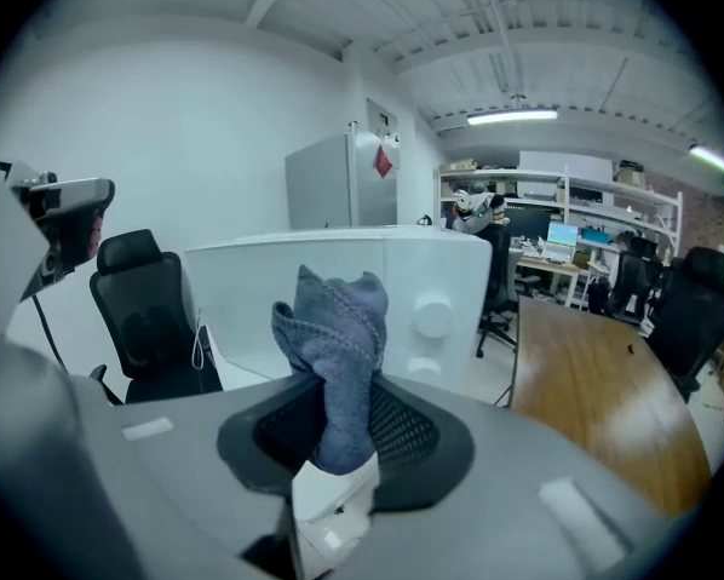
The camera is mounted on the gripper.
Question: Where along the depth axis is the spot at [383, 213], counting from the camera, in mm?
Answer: 1022 mm

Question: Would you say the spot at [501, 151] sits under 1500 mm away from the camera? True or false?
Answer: False

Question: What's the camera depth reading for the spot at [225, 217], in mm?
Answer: 882 mm

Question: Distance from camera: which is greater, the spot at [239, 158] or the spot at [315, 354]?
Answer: The spot at [239, 158]

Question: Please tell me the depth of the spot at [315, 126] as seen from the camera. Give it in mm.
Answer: 1110 mm

